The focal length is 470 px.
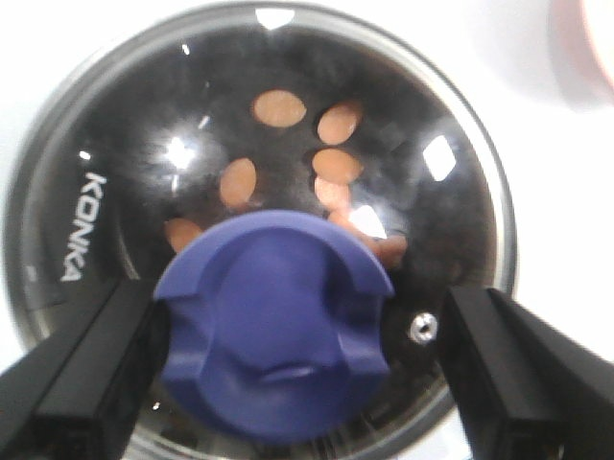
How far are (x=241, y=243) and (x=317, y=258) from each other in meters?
0.018

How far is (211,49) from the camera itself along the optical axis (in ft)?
0.625

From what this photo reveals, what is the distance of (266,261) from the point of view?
106 millimetres

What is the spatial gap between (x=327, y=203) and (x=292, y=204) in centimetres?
1.8

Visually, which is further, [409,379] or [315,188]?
[315,188]

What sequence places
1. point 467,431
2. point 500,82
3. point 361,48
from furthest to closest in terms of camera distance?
point 500,82 → point 361,48 → point 467,431

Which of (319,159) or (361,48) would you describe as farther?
(319,159)

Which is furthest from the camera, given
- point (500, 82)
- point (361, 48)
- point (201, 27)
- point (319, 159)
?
point (500, 82)

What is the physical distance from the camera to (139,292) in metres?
0.100

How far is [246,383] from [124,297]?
3.3cm

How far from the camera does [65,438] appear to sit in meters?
0.074

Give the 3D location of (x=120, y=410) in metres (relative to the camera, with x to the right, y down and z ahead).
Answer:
(-0.032, 0.035, 0.082)

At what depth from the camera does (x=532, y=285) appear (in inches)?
11.06

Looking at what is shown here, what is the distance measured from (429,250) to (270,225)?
0.127 meters

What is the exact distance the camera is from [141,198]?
0.227 meters

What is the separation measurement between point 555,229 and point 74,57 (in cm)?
27.9

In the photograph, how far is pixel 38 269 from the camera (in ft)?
0.591

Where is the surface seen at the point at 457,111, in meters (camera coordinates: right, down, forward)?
(0.068, -0.044, 0.215)

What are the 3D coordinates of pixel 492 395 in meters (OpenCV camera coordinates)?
(0.030, 0.030, 0.077)

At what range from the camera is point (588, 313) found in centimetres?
28.7

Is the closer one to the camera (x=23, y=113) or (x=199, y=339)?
(x=199, y=339)

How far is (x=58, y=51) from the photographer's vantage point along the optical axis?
0.232m

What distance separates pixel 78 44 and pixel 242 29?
95mm
